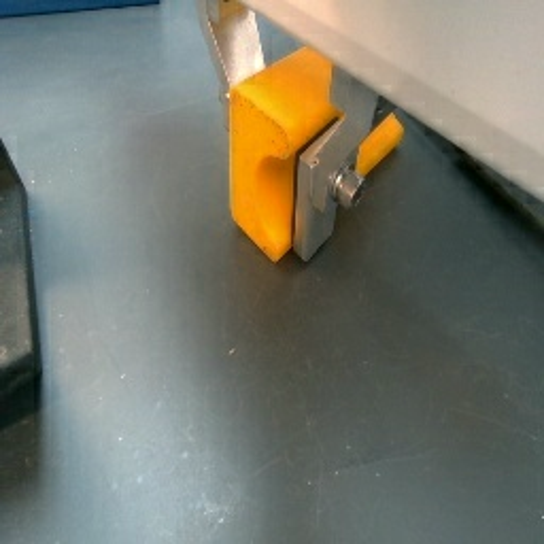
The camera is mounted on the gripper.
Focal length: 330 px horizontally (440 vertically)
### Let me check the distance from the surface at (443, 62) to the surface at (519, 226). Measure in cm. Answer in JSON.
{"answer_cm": 12.8}

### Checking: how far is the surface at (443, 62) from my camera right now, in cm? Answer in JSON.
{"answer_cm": 6.6}

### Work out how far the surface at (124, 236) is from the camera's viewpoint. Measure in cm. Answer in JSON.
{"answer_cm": 14.4}

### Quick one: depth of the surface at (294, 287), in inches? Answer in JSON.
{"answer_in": 5.3}

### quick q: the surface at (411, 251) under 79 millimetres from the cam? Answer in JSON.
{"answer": false}

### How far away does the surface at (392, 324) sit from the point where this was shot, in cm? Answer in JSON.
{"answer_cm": 12.9}

